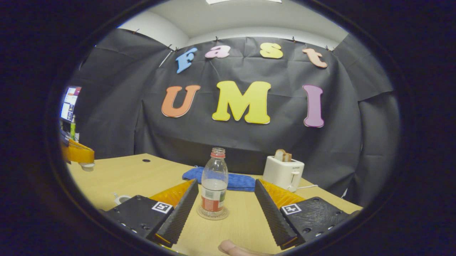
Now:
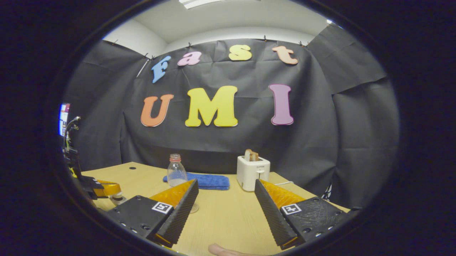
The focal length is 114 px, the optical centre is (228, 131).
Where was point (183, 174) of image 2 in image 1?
[225, 173]
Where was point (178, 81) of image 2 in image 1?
[205, 73]
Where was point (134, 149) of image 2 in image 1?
[150, 140]
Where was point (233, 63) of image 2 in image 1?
[264, 60]
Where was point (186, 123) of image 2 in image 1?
[214, 117]
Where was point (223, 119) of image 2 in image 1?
[255, 115]
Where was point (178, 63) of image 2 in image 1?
[205, 55]
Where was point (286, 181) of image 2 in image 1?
[311, 185]
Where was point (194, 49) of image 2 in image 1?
[222, 43]
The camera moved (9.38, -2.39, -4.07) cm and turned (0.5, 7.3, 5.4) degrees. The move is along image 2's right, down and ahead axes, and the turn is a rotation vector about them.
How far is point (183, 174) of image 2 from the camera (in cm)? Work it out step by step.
Same point in image 1: (225, 173)
Lens distortion: too large to triangulate
Estimated depth ~ 26.7 cm
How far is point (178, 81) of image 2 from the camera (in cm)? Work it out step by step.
Same point in image 1: (205, 73)
Lens distortion: too large to triangulate
Estimated depth ~ 79.5 cm
